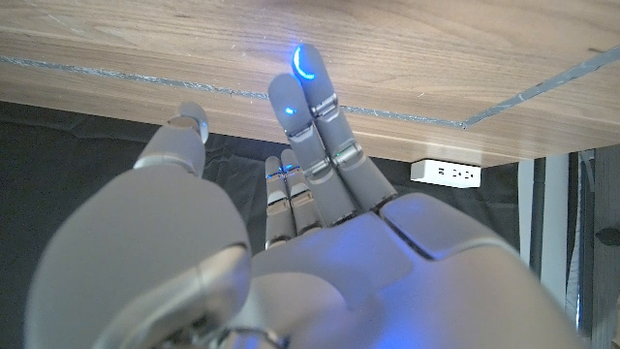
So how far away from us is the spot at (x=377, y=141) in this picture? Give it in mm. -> around 441 millimetres
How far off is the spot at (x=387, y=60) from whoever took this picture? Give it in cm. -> around 21 centimetres
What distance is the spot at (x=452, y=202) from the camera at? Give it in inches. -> around 22 inches
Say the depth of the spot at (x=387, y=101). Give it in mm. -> around 285 millimetres
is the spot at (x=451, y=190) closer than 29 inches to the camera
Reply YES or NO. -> YES
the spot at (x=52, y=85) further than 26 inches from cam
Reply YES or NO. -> NO
